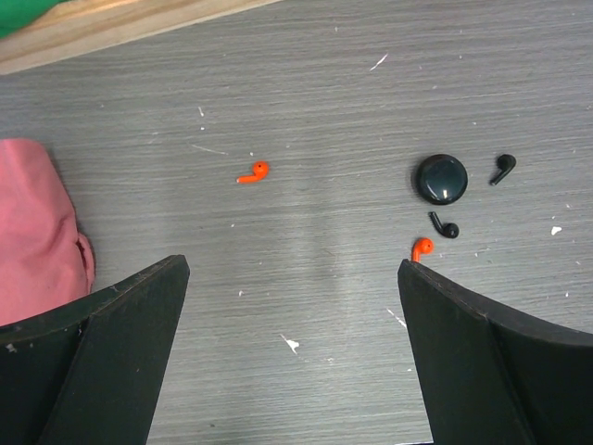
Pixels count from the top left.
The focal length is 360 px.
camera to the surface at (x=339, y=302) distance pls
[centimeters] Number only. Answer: 34.7
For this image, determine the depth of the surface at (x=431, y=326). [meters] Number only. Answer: 0.113
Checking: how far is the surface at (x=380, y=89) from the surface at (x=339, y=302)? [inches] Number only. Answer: 8.5
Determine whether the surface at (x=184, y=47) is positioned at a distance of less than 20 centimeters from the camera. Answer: Nope
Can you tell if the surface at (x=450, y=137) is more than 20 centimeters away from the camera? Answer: Yep
